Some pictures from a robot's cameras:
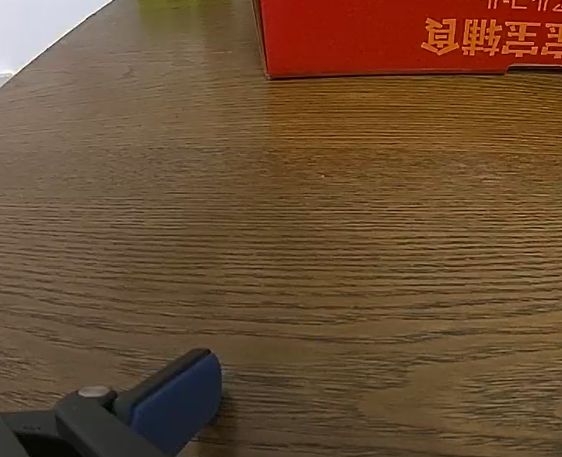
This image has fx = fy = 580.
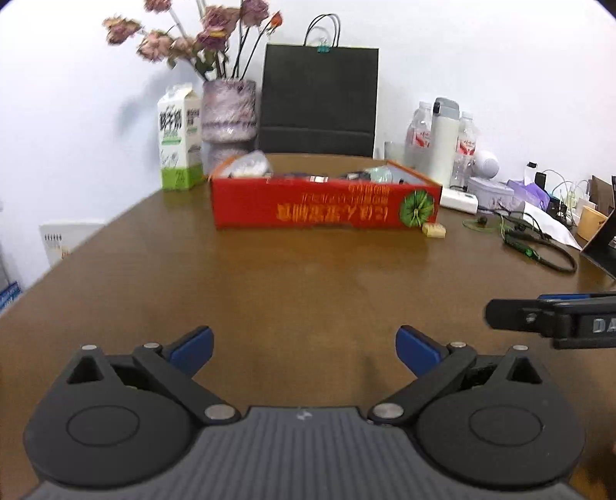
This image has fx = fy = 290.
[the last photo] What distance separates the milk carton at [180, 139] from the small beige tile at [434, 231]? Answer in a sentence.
I get 51.3 cm.

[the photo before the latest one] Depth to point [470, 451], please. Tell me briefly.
13.6 cm.

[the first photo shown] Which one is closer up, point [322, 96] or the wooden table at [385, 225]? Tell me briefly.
The wooden table at [385, 225], I think.

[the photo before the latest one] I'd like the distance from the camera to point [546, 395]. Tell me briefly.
About 14.4 cm.

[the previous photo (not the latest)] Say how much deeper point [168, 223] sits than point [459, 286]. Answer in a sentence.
I'd say 4.7 cm.

